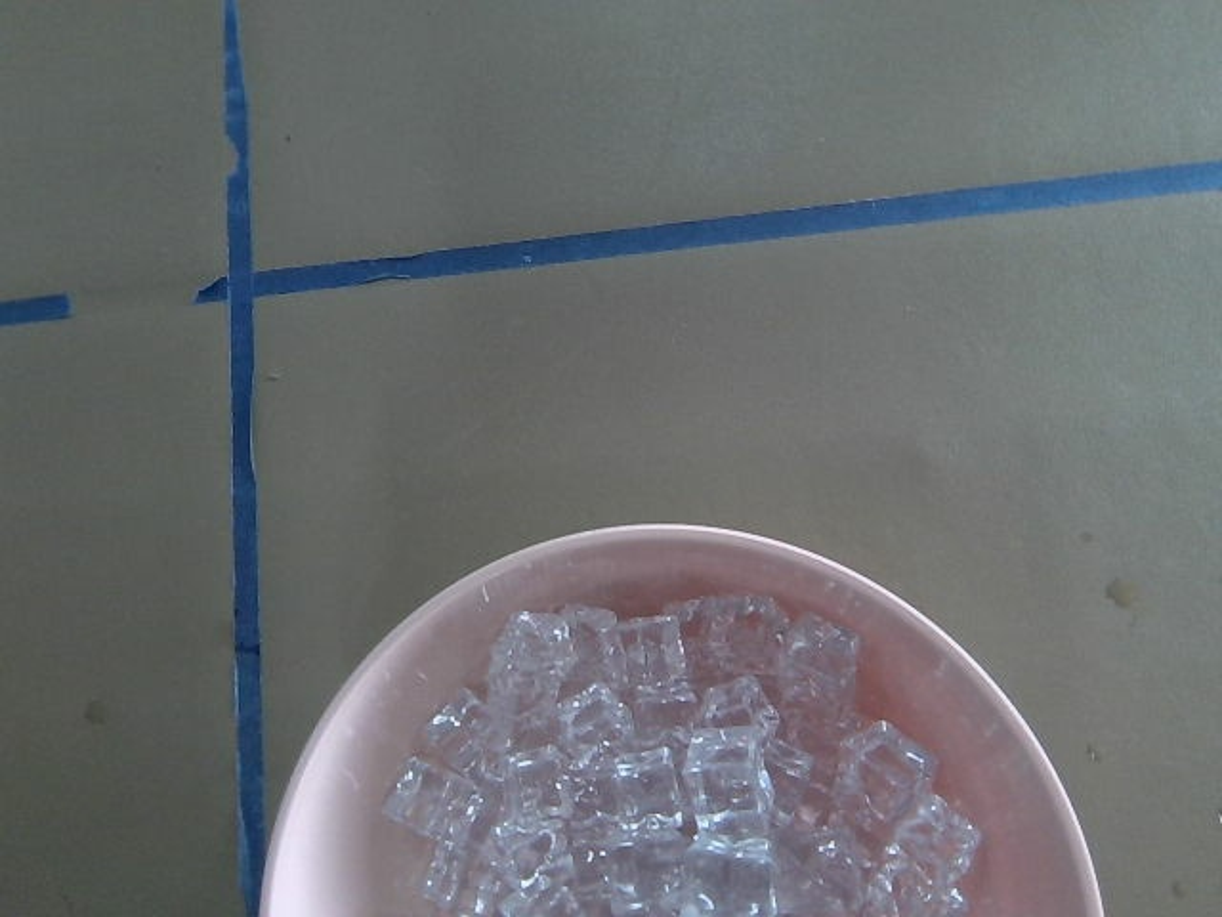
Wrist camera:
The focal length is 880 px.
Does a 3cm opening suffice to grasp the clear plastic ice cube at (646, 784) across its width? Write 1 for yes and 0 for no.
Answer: 1
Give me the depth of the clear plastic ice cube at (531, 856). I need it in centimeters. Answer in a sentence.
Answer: The clear plastic ice cube at (531, 856) lies at roughly 27.0cm from the camera.
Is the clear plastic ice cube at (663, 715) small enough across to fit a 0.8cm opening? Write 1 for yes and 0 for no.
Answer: 0
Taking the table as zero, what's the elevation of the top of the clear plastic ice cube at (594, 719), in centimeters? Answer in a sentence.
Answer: Measured up from the table, the highest point of the clear plastic ice cube at (594, 719) is at 4.8cm.
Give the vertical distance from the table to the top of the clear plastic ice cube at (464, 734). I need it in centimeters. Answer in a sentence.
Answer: Measured up from the table, the highest point of the clear plastic ice cube at (464, 734) is at 4.7cm.
